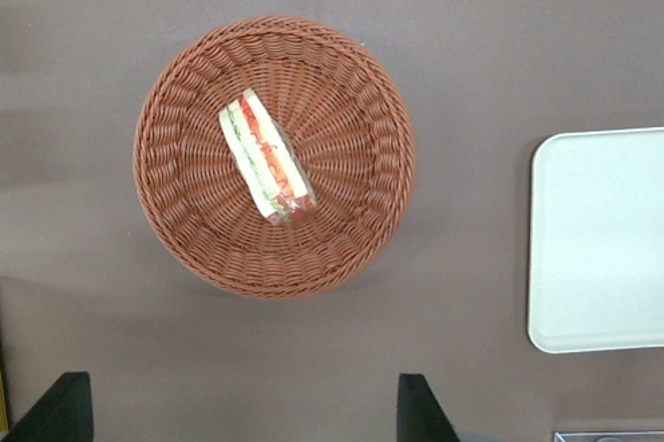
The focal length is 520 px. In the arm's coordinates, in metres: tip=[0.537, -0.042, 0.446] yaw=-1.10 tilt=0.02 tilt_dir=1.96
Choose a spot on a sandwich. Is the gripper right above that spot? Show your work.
Sandwich: pixel (267, 160)
Spot straight below the gripper: (279, 215)
Gap right in the picture ≈ -0.011 m
Gap up in the picture ≈ 0.049 m
Picture right, in the arm's axes = (cos(yaw), sin(yaw)) = (cos(-1.10), sin(-1.10)) = (0.454, -0.891)
Picture up, in the arm's axes = (-sin(yaw), cos(yaw)) = (0.891, 0.454)
Move = gap right × picture right + gap up × picture up = -0.011 × (0.454, -0.891) + 0.049 × (0.891, 0.454) = (0.039, 0.032) m
New position = tip + move = (0.537, -0.042) + (0.039, 0.032) = (0.576, -0.010) m
Length of the move = √(0.039² + 0.032²) = 0.050 m
Lined up (within 0.02 m)? 0.050 ≥ 0.02, so no
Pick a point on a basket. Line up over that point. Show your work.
Basket: pixel (170, 196)
Spot straight below the gripper: (279, 215)
Gap right in the picture ≈ -0.122 m
Gap up in the picture ≈ 0.006 m
Picture right, in the arm's axes = (cos(yaw), sin(yaw)) = (cos(-1.10), sin(-1.10)) = (0.454, -0.891)
Picture up, in the arm's axes = (-sin(yaw), cos(yaw)) = (0.891, 0.454)
Move = gap right × picture right + gap up × picture up = -0.122 × (0.454, -0.891) + 0.006 × (0.891, 0.454) = (-0.050, 0.111) m
New position = tip + move = (0.537, -0.042) + (-0.050, 0.111) = (0.487, 0.069) m
Length of the move = √((-0.050)² + 0.111²) = 0.122 m
Lined up before the move (within 0.02 m)? 0.122 ≥ 0.02, so no
